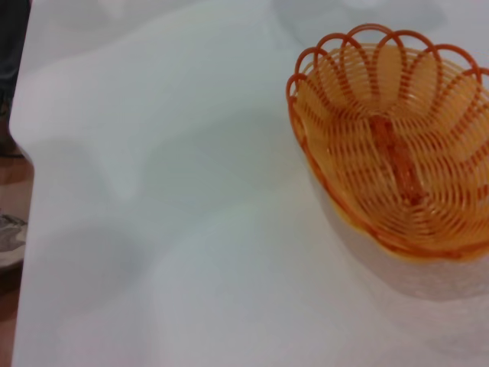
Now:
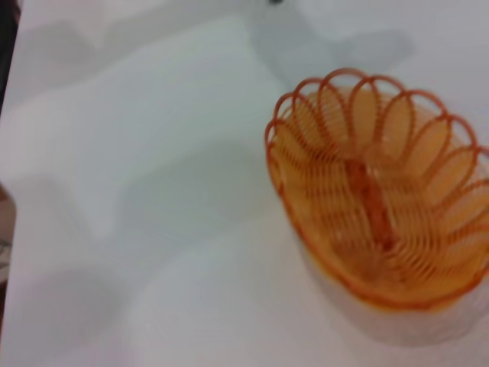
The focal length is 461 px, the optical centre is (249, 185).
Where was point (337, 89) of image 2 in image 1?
[360, 45]
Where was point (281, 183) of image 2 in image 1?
[304, 137]
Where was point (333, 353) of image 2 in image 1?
[359, 308]
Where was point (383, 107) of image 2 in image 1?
[408, 63]
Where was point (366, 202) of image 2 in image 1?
[392, 159]
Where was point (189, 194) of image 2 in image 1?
[209, 155]
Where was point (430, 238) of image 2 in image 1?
[459, 194]
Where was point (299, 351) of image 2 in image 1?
[324, 305]
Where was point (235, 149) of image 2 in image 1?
[255, 111]
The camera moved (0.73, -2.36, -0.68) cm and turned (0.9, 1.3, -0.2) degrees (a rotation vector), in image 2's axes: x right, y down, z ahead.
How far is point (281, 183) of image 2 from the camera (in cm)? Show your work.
Same point in image 1: (304, 137)
Lens distortion: small
Corrected for the turn = (304, 137) rotated by (-0.9, -1.3, 0.2) degrees = (293, 145)
Parallax in y = 145 − 183 = -38 px
Pixels from centre = 145 − 185 = -40 px
Depth = (focal length × move down − pixels from centre × move ahead) ÷ parallax = (461 × (-2.36) − (-40) × (-0.68)) ÷ (-38) = (-1087.96 − 27.2) ÷ (-38) = -1115.16 ÷ (-38) = 29.3 cm
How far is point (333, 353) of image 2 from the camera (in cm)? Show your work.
Same point in image 1: (359, 308)
Lens distortion: small
Corrected for the turn = (359, 308) rotated by (-0.9, -1.3, 0.2) degrees = (348, 316)
Parallax in y = 316 − 353 = -37 px
Pixels from centre = 316 − 185 = 131 px
Depth = (focal length × move down − pixels from centre × move ahead) ÷ parallax = (461 × (-2.36) − 131 × (-0.68)) ÷ (-37) = (-1087.96 − (-89.08)) ÷ (-37) = -998.88 ÷ (-37) = 27.0 cm
